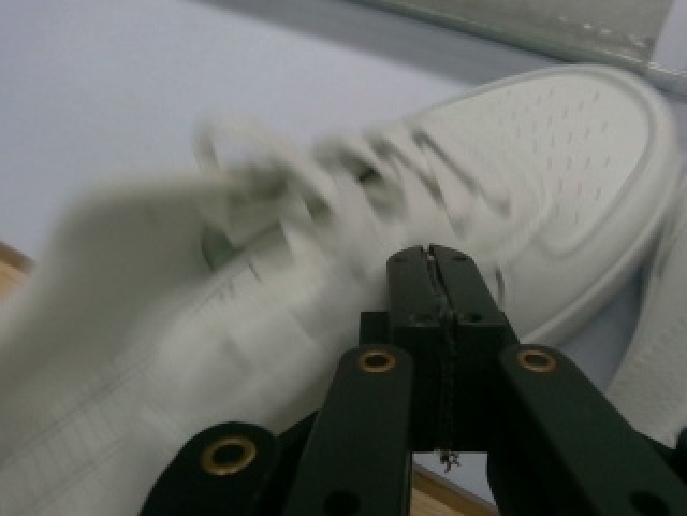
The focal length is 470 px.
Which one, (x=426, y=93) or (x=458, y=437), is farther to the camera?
(x=426, y=93)

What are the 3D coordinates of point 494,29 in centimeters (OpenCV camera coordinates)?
(9.1, -13.7, 27.2)

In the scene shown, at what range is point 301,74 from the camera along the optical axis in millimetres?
275

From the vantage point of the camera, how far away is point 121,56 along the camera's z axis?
0.981 feet

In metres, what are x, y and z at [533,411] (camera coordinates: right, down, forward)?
(0.025, 0.020, 0.058)

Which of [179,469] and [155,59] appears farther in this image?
[155,59]

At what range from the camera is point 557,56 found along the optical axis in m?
0.259

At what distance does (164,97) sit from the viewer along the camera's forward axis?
277 millimetres

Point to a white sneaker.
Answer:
[361,259]

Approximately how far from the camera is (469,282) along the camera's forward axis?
0.295ft

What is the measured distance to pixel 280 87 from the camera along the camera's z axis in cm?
27.1

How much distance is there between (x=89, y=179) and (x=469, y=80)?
0.210 m

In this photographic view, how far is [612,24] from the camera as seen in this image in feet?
0.872

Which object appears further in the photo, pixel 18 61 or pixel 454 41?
pixel 18 61

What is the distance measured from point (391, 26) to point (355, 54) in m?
0.034

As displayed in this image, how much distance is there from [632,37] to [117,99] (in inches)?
11.91

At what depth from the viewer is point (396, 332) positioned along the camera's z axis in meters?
0.078
